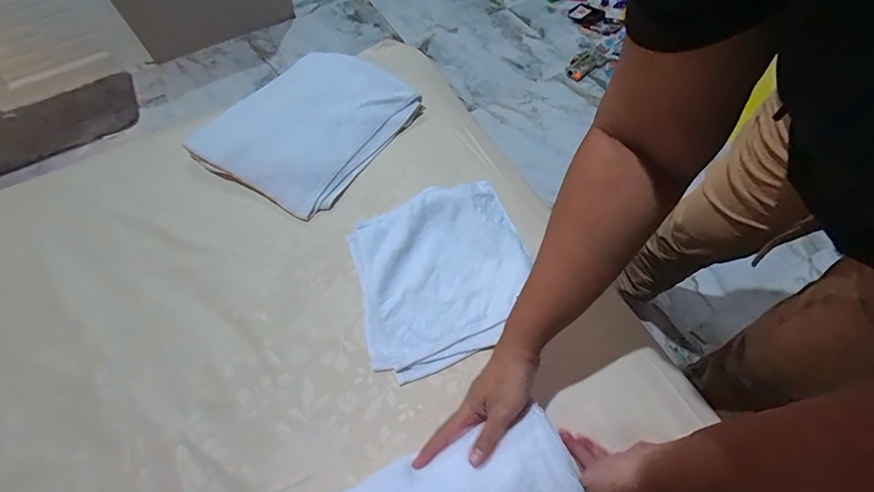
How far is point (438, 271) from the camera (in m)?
0.565
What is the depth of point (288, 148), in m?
0.709
